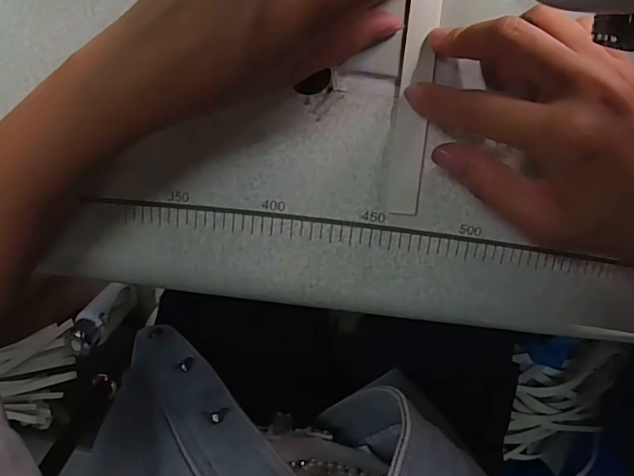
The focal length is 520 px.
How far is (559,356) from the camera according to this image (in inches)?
28.23

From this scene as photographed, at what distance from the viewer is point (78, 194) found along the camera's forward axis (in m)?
0.25

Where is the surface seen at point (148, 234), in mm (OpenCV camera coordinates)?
(-91, -3, 271)

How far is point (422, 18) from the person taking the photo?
225 mm

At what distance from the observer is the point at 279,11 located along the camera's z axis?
0.557 feet

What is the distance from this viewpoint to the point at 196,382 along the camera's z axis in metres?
0.35

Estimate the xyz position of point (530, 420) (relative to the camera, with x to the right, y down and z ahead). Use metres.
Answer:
(0.359, 0.308, 0.791)

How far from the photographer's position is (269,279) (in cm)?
27.5

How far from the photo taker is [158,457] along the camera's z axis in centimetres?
27.8

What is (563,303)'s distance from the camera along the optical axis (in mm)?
263

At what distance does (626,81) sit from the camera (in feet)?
0.59
